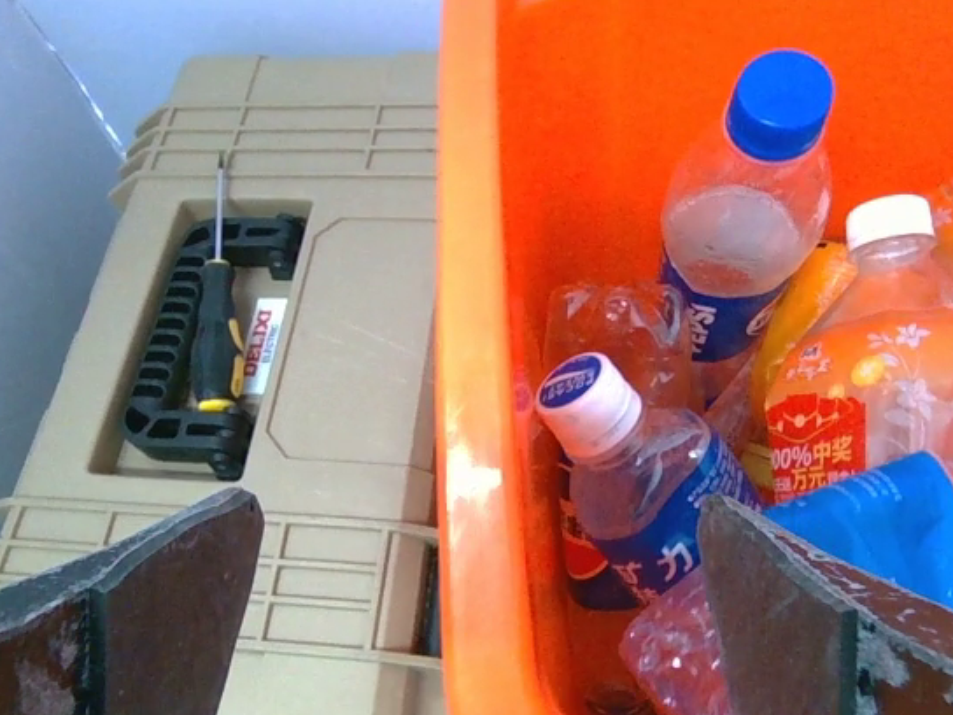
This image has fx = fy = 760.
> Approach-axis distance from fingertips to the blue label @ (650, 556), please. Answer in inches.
1.8 in
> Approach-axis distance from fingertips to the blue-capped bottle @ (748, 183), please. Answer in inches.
5.7 in
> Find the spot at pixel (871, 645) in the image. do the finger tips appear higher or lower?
Higher
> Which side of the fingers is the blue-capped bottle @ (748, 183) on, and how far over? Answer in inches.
Right: 3.4 in
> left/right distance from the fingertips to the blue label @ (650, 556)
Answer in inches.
Right: 2.1 in
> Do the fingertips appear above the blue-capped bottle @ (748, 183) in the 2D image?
No
